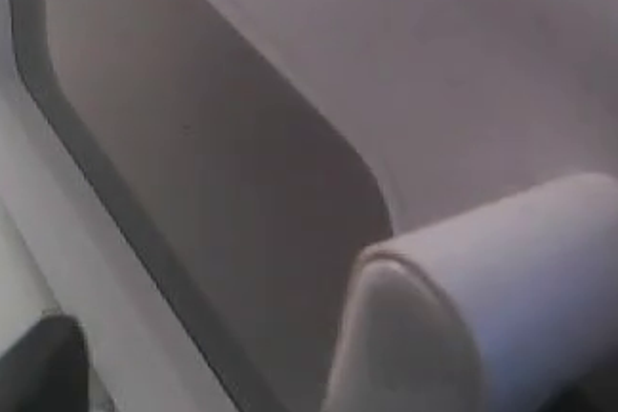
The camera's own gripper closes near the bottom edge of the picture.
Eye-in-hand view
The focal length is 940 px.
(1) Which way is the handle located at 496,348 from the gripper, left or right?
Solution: right
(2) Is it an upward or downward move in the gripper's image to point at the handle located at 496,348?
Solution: up
